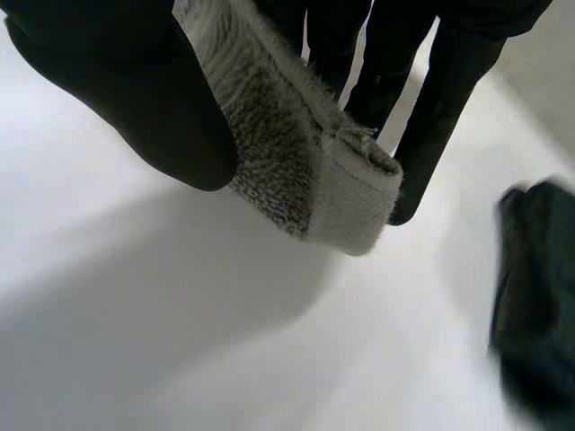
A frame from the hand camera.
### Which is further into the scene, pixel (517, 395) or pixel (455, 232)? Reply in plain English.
Pixel (455, 232), I'd say.

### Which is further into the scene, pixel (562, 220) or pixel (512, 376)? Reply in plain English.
Pixel (562, 220) is further.

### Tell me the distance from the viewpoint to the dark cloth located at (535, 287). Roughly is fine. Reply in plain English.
Depth: 224mm.

